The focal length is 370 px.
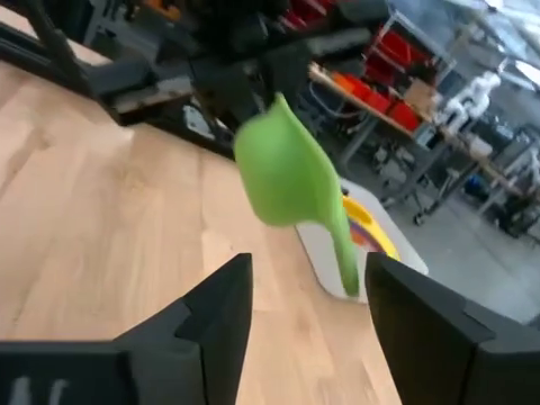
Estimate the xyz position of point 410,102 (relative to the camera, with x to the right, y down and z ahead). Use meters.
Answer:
(1.383, -0.983, 3.592)

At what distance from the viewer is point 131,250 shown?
333 mm

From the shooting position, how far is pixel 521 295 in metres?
3.885

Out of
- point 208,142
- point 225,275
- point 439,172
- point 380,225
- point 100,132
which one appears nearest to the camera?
point 225,275

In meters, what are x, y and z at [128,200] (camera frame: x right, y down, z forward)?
(-0.149, -0.002, 0.386)

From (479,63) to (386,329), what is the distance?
18.535 ft

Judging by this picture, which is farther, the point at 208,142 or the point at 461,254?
the point at 461,254

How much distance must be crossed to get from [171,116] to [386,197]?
3487 millimetres

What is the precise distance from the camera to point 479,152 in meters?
3.426

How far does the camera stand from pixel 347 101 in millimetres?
3527

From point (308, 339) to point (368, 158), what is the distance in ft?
13.554

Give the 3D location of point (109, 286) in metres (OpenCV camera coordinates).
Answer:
(-0.128, 0.067, 0.292)

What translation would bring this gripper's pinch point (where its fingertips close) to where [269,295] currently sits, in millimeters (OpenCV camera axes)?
(-12, 81, 284)

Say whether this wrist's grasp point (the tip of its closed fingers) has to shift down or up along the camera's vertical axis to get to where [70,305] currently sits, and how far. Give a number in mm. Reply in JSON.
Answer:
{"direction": "down", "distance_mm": 55}

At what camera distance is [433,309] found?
0.069m

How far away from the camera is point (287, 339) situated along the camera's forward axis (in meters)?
0.357

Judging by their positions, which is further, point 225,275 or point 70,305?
point 70,305

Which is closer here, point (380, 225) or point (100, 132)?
point (100, 132)

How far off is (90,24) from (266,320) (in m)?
2.415

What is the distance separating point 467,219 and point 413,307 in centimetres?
568.4

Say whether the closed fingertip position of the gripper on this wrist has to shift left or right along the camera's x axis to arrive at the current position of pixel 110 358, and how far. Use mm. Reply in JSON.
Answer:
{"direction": "left", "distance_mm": 27}

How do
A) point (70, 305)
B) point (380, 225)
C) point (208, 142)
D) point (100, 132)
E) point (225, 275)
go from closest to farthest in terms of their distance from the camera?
point (225, 275) < point (70, 305) < point (100, 132) < point (380, 225) < point (208, 142)

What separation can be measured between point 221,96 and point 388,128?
381.3cm

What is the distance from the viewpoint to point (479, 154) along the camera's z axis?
3.431 m

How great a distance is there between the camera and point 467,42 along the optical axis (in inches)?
182.53

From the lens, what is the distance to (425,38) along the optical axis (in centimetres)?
446.2

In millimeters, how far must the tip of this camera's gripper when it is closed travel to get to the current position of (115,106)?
171
